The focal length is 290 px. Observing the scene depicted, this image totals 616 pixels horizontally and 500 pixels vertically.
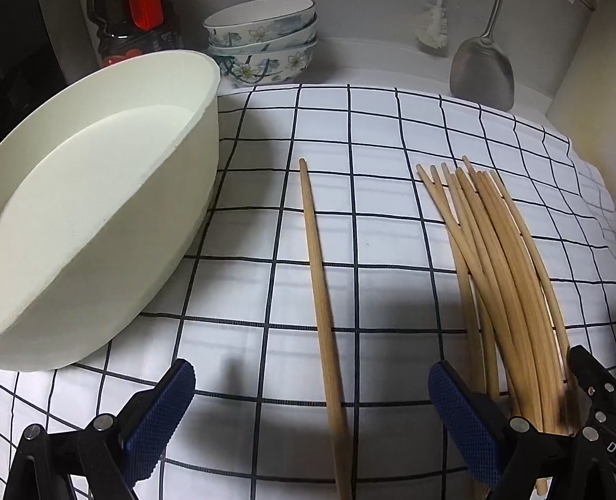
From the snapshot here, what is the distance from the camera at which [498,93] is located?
0.257 m

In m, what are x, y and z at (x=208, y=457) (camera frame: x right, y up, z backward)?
(-0.048, -0.097, -0.106)

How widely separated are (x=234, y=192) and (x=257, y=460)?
0.548 feet

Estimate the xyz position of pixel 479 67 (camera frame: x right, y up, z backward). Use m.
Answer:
(0.191, 0.214, -0.241)

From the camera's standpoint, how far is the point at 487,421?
0.061 m

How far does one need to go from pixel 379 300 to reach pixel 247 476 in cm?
11.5

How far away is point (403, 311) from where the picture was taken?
0.152 metres

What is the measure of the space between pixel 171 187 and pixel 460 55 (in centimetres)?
33.7

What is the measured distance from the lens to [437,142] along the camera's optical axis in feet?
0.777

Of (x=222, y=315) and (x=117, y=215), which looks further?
(x=222, y=315)

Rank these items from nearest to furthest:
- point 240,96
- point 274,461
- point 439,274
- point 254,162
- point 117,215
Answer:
point 117,215 < point 274,461 < point 439,274 < point 254,162 < point 240,96

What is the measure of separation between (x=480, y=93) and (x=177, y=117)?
32.0cm

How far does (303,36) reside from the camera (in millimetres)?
232

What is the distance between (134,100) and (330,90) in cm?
19.8

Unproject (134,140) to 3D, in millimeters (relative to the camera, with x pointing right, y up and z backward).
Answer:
(-147, 98, -206)

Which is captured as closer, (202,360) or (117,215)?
(117,215)

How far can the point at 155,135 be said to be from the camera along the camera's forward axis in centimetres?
20.7

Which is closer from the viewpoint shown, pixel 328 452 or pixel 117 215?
pixel 117 215

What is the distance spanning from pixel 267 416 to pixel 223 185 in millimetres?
155

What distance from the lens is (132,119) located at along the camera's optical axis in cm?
22.6

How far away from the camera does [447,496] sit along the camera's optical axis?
0.306ft

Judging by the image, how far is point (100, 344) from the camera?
0.394 feet

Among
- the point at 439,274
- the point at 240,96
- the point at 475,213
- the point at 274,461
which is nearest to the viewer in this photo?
the point at 274,461
